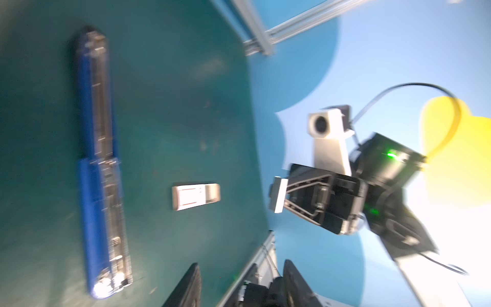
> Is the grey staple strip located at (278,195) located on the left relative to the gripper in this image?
no
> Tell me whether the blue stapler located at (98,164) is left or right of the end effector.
left
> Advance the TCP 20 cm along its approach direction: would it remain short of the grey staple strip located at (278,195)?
no
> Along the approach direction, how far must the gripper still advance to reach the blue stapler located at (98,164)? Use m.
0.111
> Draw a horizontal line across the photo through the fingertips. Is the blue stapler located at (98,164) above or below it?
above
